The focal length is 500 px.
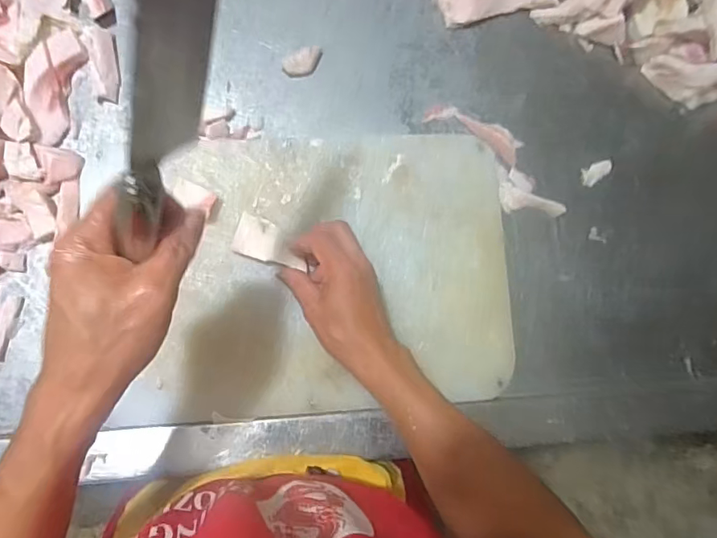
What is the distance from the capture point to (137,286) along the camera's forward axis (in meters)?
0.266

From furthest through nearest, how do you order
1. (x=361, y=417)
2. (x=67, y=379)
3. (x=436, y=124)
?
(x=436, y=124)
(x=361, y=417)
(x=67, y=379)

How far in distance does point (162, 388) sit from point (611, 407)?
49.2 cm

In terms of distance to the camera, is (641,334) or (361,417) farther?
(641,334)

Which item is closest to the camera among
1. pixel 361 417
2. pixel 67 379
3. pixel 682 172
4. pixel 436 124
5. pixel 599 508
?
pixel 67 379

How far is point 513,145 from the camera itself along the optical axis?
59.5cm

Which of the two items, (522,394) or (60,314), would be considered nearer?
(60,314)

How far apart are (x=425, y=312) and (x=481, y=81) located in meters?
0.287

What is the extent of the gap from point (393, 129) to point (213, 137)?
20.4cm

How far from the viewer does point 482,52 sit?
62.1 cm

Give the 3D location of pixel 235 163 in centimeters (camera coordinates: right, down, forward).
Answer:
(-13.4, -11.4, 53.1)

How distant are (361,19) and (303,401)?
1.447 feet

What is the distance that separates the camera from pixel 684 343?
0.632m

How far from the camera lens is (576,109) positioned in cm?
63.5

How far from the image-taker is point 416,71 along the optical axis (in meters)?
0.599

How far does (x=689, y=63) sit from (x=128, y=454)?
775mm

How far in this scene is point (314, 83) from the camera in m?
0.575

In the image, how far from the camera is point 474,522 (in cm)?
39.0

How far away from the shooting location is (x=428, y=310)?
0.554m

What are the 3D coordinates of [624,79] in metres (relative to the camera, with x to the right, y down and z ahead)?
(0.325, -0.235, 0.654)

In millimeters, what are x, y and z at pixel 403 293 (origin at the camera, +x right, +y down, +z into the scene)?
(47, 26, 553)

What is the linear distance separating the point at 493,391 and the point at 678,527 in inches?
52.21
